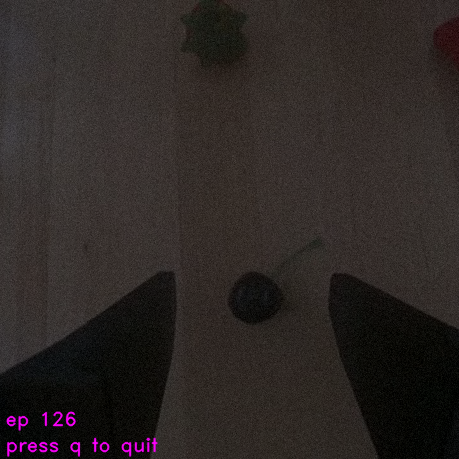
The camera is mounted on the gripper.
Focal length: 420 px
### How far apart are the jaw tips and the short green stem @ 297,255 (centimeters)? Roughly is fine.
10 cm

